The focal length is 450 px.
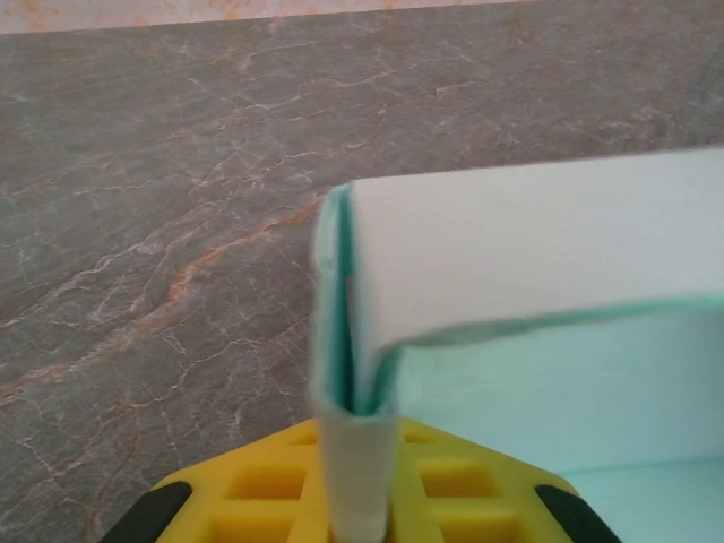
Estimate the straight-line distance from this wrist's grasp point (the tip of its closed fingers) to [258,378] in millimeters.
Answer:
70

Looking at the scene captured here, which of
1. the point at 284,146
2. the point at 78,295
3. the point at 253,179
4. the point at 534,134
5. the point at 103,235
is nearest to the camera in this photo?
the point at 78,295

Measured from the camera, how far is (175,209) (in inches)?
8.19

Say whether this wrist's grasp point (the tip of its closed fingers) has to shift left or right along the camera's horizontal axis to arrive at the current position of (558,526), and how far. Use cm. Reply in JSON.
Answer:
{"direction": "right", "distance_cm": 2.4}

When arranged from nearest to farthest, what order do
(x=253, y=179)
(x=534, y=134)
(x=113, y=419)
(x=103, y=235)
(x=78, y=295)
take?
(x=113, y=419) < (x=78, y=295) < (x=103, y=235) < (x=253, y=179) < (x=534, y=134)

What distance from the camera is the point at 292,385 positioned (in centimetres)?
15.3

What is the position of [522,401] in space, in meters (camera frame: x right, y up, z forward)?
(0.044, -0.034, 0.118)

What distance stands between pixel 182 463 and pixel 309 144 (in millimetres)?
176

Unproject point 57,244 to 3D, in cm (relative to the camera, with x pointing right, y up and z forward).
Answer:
(-12.8, 1.2, 18.9)

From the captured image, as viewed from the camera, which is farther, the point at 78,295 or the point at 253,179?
the point at 253,179

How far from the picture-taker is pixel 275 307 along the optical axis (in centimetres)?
17.4

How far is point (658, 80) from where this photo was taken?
0.336m

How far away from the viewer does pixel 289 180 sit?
22.8cm

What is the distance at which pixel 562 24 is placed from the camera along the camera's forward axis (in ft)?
1.328

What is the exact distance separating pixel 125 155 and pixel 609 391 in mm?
242

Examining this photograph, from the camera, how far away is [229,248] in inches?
7.63

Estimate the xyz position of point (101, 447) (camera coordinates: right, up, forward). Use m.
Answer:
(-0.078, -0.054, 0.135)

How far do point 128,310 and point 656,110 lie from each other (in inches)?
13.65

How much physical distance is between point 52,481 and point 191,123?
19.5 cm

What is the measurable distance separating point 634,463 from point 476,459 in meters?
0.101

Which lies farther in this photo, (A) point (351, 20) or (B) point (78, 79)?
(A) point (351, 20)

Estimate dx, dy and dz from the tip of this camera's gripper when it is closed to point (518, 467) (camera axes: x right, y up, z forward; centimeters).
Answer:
(2.4, 0.5, -2.5)

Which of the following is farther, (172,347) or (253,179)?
(253,179)

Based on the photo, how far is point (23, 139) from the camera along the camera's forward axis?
9.35 inches

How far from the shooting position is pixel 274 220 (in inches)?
8.16

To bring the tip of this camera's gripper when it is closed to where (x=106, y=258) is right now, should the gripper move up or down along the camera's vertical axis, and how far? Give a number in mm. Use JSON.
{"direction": "up", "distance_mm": 41}

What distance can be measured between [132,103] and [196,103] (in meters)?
0.037
